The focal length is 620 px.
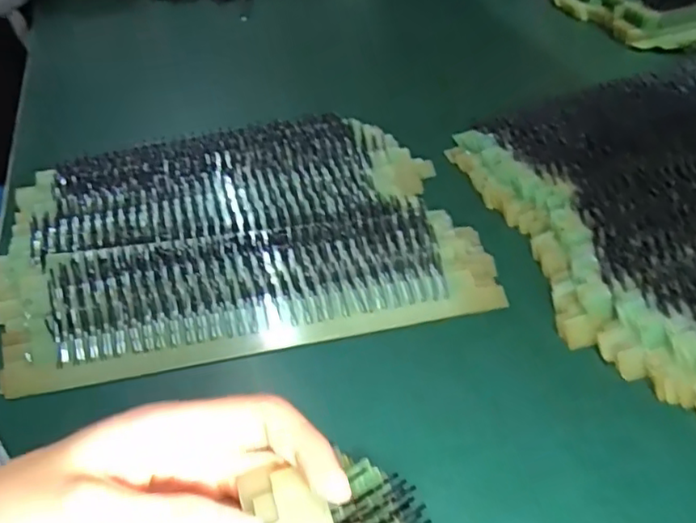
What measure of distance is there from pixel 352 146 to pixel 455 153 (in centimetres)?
9.0

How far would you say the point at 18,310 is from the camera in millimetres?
399

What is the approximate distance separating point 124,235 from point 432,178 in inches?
10.00

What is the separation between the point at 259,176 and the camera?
0.497 m

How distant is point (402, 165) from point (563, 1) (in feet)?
1.475

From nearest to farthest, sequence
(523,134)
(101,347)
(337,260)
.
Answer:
(101,347), (337,260), (523,134)

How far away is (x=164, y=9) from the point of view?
3.011ft

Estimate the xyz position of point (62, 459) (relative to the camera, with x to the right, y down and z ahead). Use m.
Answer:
(-0.089, 0.062, 0.190)

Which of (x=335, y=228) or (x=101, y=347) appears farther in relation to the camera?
(x=335, y=228)

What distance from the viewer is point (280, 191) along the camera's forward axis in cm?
48.4

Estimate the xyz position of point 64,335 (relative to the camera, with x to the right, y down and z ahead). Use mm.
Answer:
(-178, 47, 381)

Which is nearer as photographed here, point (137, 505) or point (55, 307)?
point (137, 505)

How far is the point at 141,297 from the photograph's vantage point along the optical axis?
1.306 ft

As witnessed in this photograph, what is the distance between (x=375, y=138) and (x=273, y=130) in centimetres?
9.1

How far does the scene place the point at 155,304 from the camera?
0.396 m

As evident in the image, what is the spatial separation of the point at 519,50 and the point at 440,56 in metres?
0.204

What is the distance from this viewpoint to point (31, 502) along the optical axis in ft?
0.597

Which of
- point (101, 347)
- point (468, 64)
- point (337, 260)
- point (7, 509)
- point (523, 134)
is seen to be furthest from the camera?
point (468, 64)

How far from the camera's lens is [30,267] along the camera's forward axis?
1.376 ft

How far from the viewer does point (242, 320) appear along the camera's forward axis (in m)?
0.393

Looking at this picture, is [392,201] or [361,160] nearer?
[392,201]

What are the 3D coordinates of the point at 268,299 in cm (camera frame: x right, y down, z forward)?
(-5.2, 2.5, 40.3)

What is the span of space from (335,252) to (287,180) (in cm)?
10.0
